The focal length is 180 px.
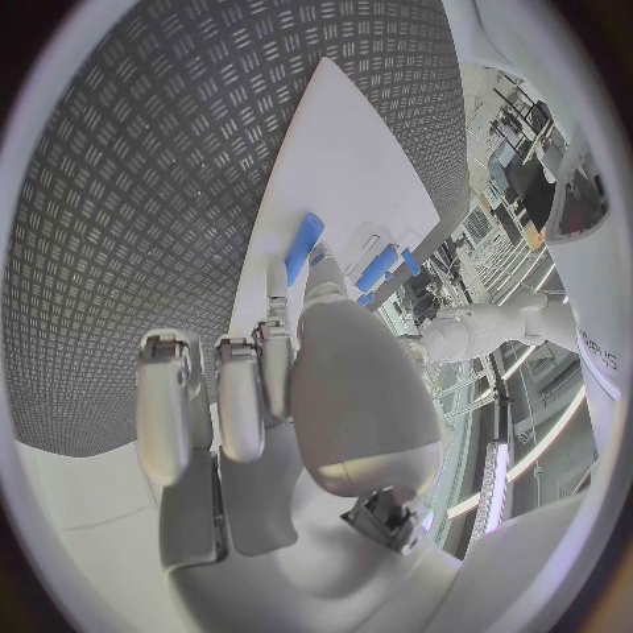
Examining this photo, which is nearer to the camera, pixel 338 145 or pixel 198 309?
pixel 338 145

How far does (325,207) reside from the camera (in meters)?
0.12

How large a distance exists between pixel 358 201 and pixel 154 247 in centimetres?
14.4

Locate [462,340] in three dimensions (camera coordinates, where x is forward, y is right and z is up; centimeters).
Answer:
(32.3, 35.5, -4.8)

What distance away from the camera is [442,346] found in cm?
34.5

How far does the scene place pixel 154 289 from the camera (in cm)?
8.7

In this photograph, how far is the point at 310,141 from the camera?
0.250 ft

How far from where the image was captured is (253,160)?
7.1 cm

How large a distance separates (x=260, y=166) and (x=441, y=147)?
184 millimetres

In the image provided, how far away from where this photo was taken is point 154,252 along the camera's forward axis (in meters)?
0.07

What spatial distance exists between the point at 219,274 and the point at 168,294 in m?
0.04

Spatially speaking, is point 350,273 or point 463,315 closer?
point 350,273

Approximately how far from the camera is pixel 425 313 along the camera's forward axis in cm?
159.4

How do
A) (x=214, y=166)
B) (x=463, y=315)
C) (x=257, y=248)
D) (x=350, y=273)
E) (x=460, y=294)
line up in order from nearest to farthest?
(x=214, y=166)
(x=257, y=248)
(x=350, y=273)
(x=463, y=315)
(x=460, y=294)

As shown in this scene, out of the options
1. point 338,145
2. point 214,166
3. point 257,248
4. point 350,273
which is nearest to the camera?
point 214,166

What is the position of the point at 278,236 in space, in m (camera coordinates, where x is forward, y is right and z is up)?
(0.117, -0.022, 0.044)

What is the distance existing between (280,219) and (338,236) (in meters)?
0.07

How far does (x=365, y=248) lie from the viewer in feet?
0.57

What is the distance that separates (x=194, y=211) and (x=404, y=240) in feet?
0.96

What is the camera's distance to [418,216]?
22.1cm

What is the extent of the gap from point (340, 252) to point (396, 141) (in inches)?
3.96

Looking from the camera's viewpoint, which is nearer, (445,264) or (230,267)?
(230,267)

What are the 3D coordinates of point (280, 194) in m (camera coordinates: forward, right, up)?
(0.092, -0.017, 0.056)
